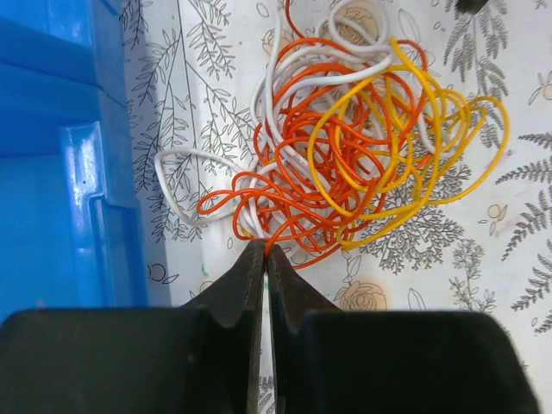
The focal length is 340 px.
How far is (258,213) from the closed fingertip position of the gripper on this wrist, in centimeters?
2.5

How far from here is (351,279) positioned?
0.182 m

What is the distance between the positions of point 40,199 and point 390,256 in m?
0.184

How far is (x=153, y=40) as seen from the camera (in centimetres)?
17.1

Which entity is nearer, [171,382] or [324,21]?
[171,382]

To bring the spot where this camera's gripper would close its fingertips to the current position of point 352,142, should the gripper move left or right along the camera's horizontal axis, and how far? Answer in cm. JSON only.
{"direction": "right", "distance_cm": 3.9}

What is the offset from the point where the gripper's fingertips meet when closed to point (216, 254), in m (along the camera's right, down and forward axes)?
(-0.026, 0.005, 0.028)

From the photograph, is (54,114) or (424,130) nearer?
(54,114)

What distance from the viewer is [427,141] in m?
0.176

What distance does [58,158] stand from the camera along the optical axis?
0.549 feet

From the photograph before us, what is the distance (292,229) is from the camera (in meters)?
0.166

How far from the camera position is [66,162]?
0.116 metres

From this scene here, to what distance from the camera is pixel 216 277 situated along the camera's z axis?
0.583 feet

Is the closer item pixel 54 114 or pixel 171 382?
pixel 171 382

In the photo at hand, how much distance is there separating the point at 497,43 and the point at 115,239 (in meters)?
0.217

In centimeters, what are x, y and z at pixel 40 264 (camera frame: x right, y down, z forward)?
(-11.6, 2.7, 17.0)

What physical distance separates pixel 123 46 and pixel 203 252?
11.3 centimetres

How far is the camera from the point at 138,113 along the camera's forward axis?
172 mm

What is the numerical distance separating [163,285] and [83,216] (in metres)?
0.070

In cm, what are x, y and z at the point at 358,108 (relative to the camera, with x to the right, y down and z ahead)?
(4.3, -5.0, 16.4)

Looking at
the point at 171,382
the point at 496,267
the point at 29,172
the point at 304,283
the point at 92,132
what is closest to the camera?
the point at 171,382

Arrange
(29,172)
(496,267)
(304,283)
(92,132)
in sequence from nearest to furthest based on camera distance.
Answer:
(304,283) → (92,132) → (29,172) → (496,267)

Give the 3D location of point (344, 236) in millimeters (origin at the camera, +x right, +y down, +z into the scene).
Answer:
(35, 12, 158)

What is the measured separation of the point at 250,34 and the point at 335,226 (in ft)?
0.355

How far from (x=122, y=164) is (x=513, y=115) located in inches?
8.01

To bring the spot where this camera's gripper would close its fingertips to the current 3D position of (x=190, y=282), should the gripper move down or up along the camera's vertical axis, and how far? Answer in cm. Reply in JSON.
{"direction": "down", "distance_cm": 2.0}

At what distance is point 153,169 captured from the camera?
173 mm
